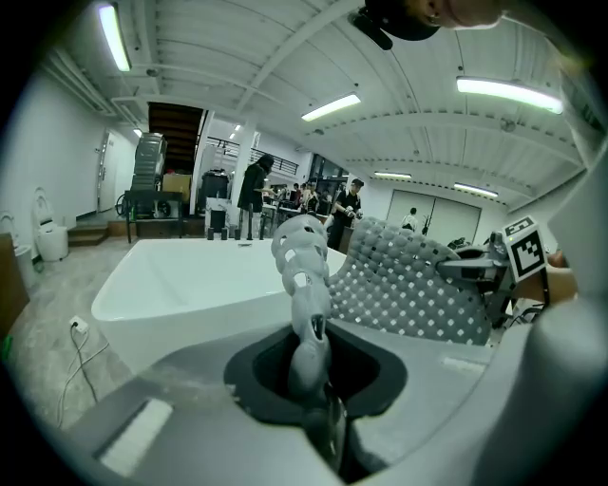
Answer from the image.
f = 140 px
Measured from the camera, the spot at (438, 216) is 3.34 metres away.
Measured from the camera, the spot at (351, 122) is 2.19 metres away.
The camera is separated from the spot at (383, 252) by 0.28 metres.
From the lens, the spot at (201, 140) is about 2.49 metres away.
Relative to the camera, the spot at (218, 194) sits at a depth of 2.93 metres.
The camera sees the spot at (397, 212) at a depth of 4.22 metres.
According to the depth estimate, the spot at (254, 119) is 2.60 metres from the camera.
